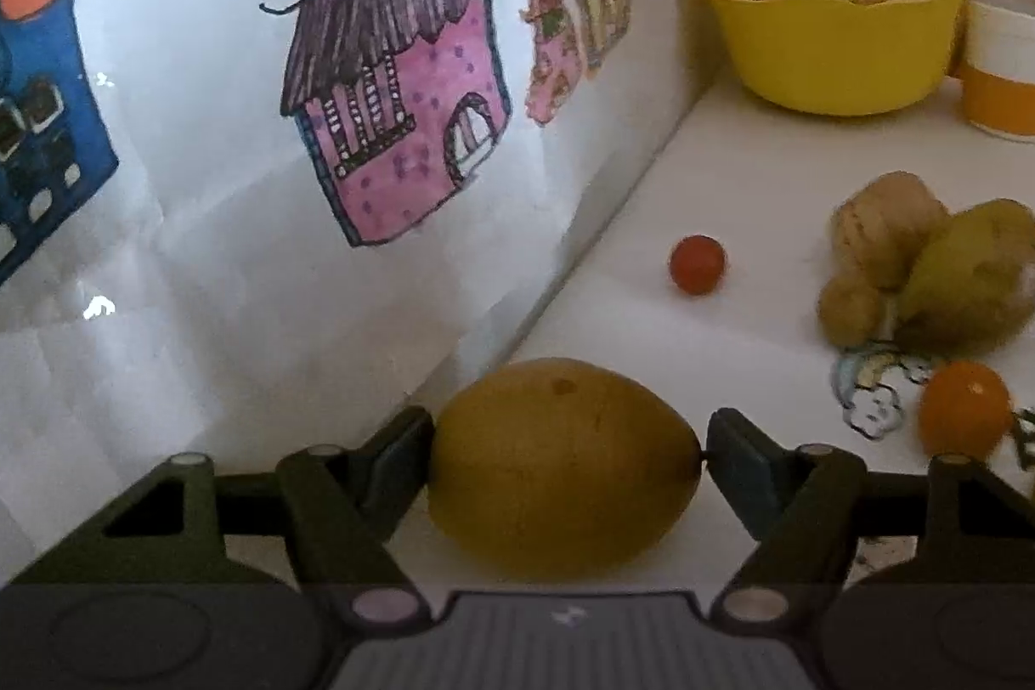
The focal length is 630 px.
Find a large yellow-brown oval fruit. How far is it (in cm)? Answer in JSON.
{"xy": [562, 467], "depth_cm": 12.8}
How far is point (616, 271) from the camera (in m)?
0.275
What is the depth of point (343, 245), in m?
0.142
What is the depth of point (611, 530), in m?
0.128
